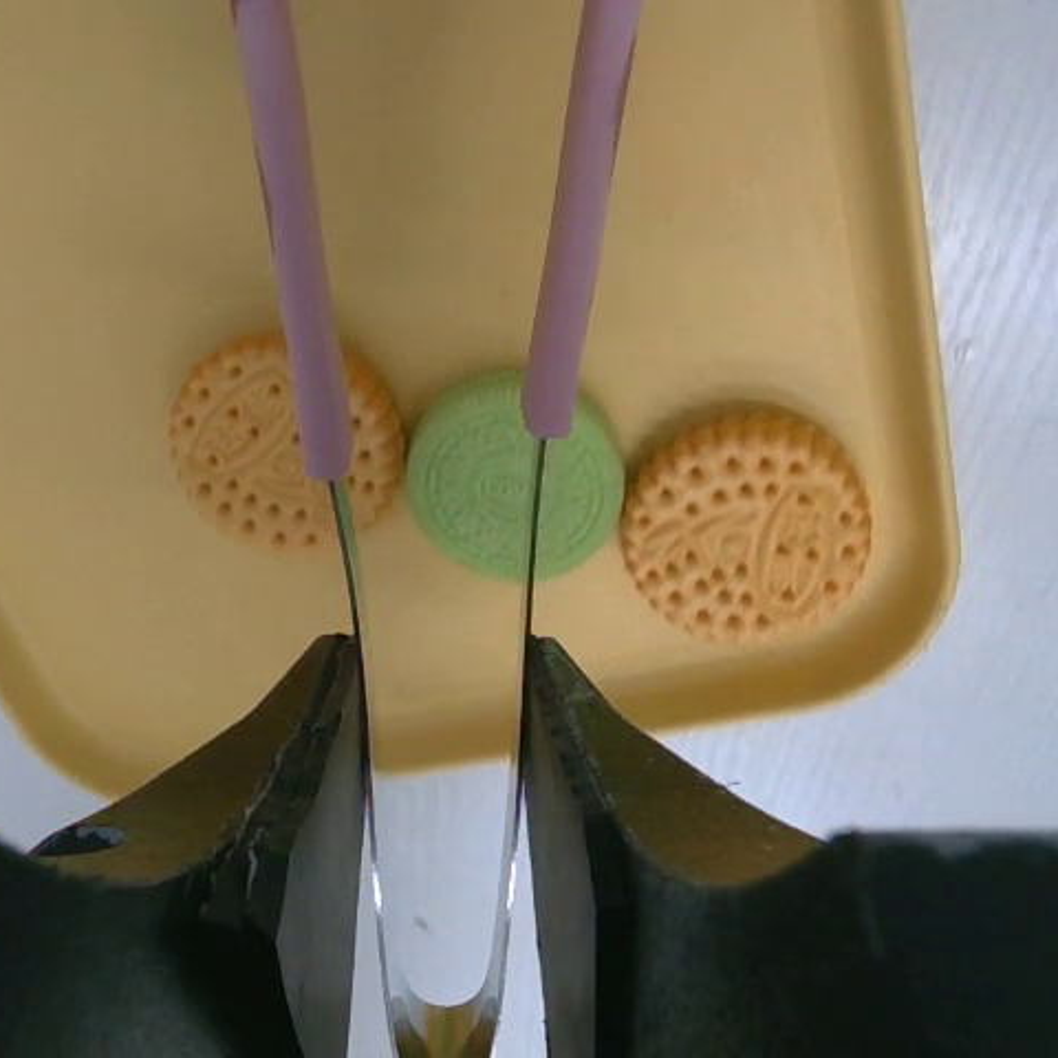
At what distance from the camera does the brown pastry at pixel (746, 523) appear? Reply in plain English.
18.8 centimeters, roughly.
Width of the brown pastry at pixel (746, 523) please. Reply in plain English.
About 4.7 centimeters, judging by the image.
